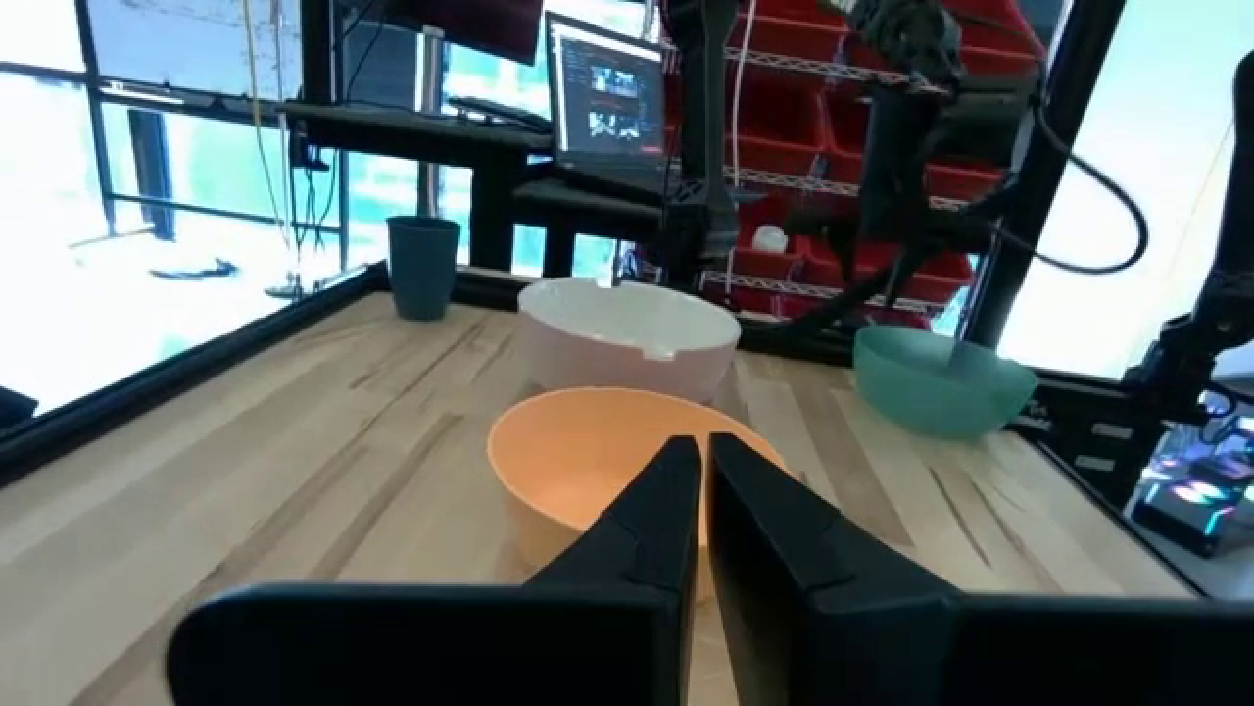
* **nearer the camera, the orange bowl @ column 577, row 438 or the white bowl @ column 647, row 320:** orange bowl
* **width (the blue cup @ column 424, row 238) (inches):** 2.7
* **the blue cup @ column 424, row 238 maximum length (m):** 0.112
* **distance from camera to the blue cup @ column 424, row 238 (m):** 0.676
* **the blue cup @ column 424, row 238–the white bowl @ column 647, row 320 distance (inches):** 10.6
